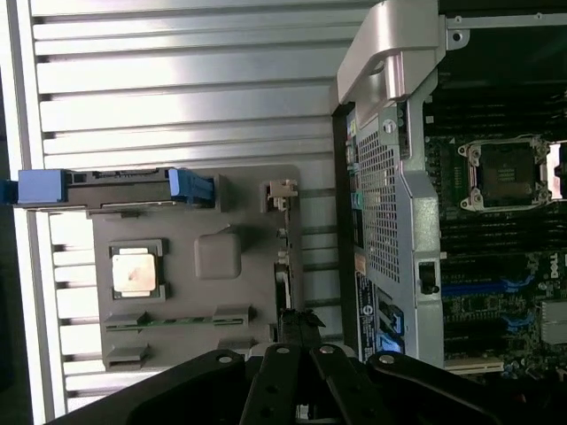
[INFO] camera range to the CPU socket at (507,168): 36.0 cm.
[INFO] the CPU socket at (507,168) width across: 8.2 cm.
